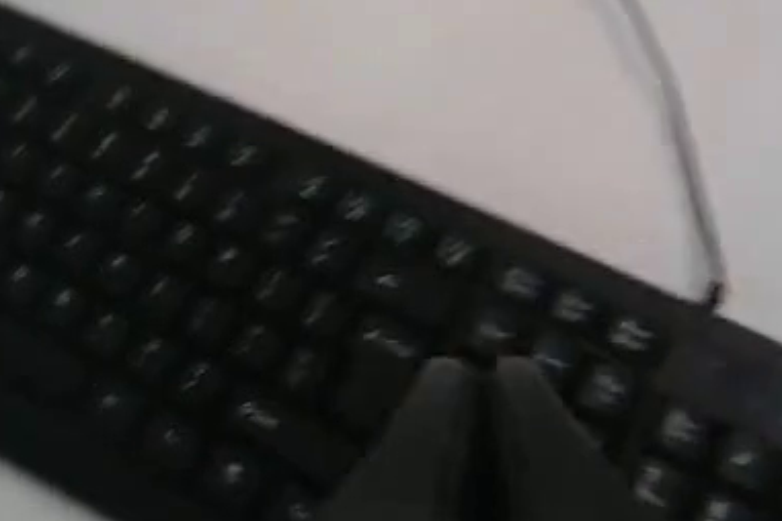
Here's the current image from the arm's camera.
lateral correction for the keyboard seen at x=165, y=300	left 0.10m
